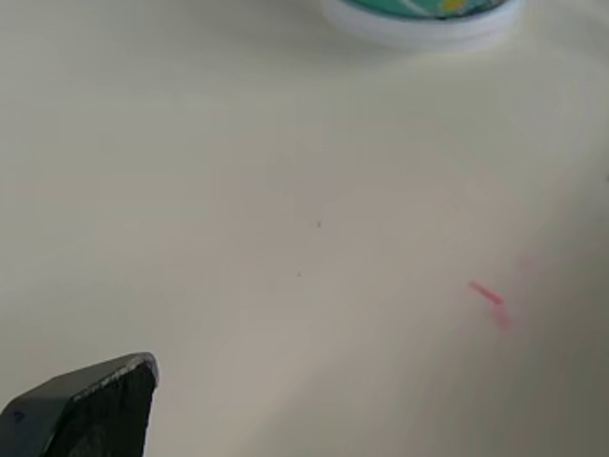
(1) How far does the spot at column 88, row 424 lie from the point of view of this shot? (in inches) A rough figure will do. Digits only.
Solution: 3
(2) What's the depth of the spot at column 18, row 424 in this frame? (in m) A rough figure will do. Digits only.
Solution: 0.07
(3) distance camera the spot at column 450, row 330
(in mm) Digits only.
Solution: 213
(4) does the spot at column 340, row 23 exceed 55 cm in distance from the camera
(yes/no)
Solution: No
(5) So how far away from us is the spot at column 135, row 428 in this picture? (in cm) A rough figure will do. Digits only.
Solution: 9
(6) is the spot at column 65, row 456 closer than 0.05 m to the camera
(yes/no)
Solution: No
